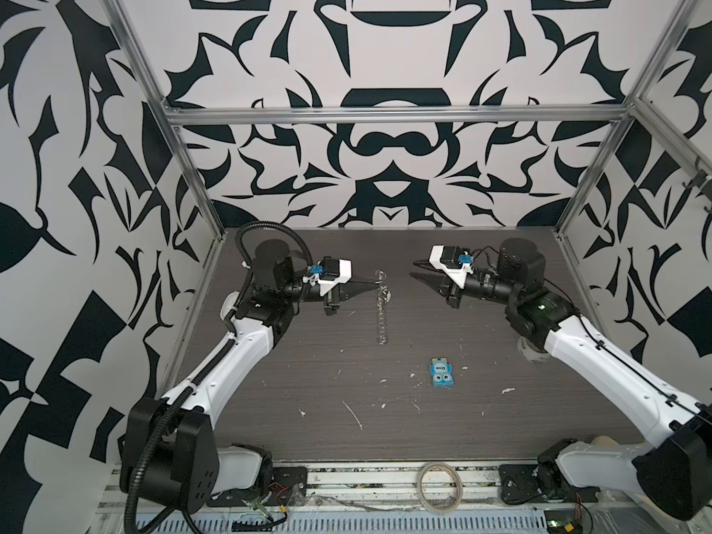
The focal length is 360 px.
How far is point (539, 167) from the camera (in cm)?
109.1
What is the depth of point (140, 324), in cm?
87.2
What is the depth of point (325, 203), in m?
1.183
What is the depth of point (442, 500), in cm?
74.3
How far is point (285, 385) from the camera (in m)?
0.894
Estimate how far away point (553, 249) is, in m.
1.222
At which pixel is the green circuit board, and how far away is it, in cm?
(564, 528), 71.7 cm
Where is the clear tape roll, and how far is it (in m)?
(458, 476), 0.758 m
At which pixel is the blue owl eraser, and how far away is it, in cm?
(442, 372), 89.9 cm
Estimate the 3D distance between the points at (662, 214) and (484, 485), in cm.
73.3
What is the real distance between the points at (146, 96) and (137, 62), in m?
0.078
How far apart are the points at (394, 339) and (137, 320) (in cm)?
63.3
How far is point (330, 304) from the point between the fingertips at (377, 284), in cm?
10.3
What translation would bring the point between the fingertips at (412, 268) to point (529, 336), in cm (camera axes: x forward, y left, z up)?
-13.3, -17.0, -10.5
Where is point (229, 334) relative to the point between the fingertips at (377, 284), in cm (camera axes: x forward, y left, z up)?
-14.2, 22.4, -6.9
